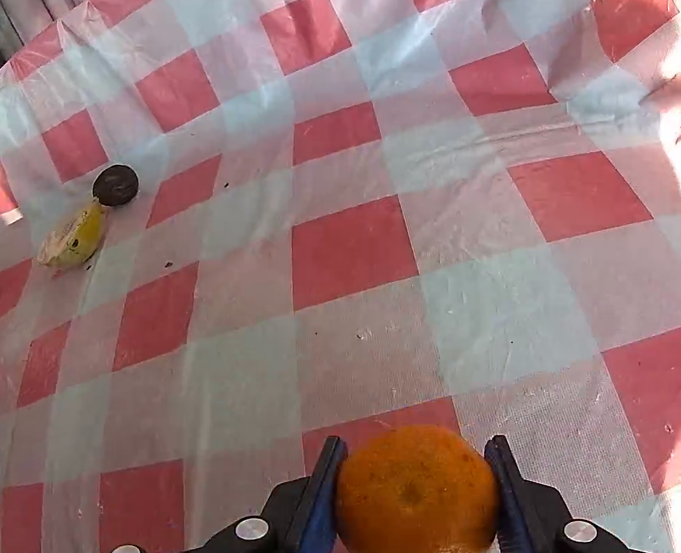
From the lens, pixel x=222, y=111 is about 32.5 cm away.
Comparing pixel x=170, y=536 with pixel x=452, y=167, the object at greater depth is pixel x=452, y=167.
Pixel x=112, y=399 is at a depth of 19.7 cm.
From where the picture was taken, pixel x=657, y=116 is about 18.5 cm away.
Of the two, pixel x=356, y=199 and pixel x=525, y=208, the one nearest the camera is pixel x=525, y=208.
